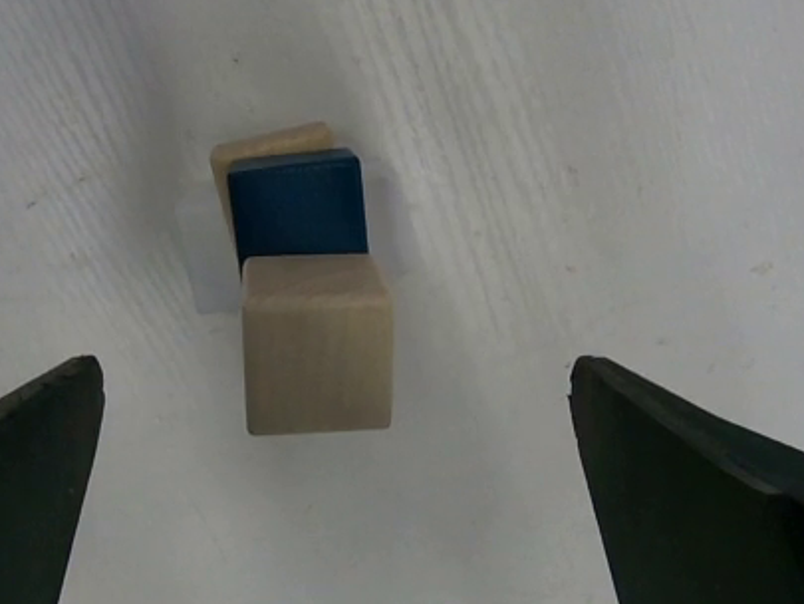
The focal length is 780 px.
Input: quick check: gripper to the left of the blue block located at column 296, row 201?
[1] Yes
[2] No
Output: [2]
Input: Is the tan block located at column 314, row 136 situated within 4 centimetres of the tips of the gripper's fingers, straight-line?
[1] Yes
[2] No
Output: [2]
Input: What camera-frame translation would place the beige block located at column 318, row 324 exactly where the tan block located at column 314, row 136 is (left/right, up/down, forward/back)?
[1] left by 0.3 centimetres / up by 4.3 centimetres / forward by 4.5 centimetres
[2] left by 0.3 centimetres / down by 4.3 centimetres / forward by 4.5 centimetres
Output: [1]
